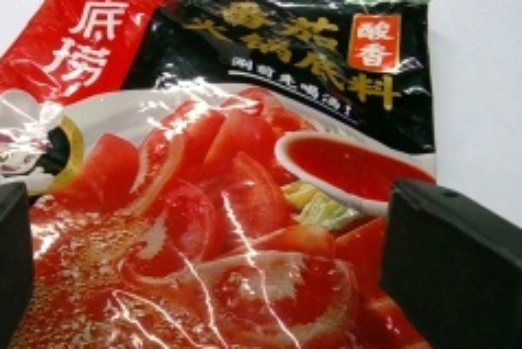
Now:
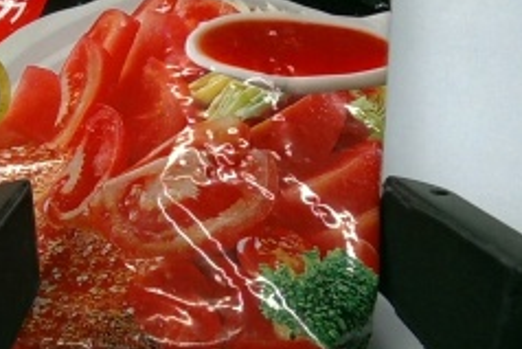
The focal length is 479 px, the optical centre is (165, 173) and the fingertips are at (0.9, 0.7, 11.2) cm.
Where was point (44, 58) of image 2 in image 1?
[123, 129]
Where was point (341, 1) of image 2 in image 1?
[393, 137]
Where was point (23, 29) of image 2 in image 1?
[99, 96]
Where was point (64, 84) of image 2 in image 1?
[144, 157]
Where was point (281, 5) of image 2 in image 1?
[349, 132]
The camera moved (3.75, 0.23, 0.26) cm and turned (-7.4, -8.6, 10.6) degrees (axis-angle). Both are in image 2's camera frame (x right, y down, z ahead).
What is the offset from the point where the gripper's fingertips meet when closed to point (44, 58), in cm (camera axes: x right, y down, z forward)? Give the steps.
Same point in image 1: (123, 129)
Lens distortion: small
With the camera's turn undone = (123, 129) rotated by (7.4, 8.6, -10.6) degrees = (181, 68)
Shift in x = 181 − 44 = 137 px
Pixels from centre = 181 − 165 = 16 px
Depth = (focal length × move right − pixels from centre × move ahead) / shift = (479 × 3.75 − 16 × 0.26) / 137 = (1796.25 − 4.16) / 137 = 1792.09 / 137 = 13.1 cm
Right of the camera = (x − centre x) × depth / focal length = (44 − 165) × 13.1 / 479 = -3.3 cm
Down from the camera = (y − centre y) × depth / focal length = (58 − 173) × 13.1 / 479 = -3.1 cm
From the fingertips = (right, down, depth) − fingertips = (-3.3, -3.1, 13.1) − (0.9, 0.7, 11.2) = (-4.2, -3.8, 1.9) cm
Between the fingers? no
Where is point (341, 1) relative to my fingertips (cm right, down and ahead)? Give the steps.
Same point in image 1: (393, 137)
Lens distortion: small
With the camera's turn undone = (393, 137) rotated by (7.4, 8.6, -10.6) degrees = (478, 14)
Shift in x = 478 − 341 = 137 px
Pixels from centre = 478 − 165 = 313 px
Depth = (focal length × move right − pixels from centre × move ahead) / shift = (479 × 3.75 − 313 × 0.26) / 137 = (1796.25 − 81.38) / 137 = 1714.87 / 137 = 12.5 cm
Right of the camera = (x − centre x) × depth / focal length = (341 − 165) × 12.5 / 479 = 4.6 cm
Down from the camera = (y − centre y) × depth / focal length = (1 − 173) × 12.5 / 479 = -4.5 cm
From the fingertips = (right, down, depth) − fingertips = (4.6, -4.5, 12.5) − (0.9, 0.7, 11.2) = (3.7, -5.2, 1.3) cm
Between the fingers? no
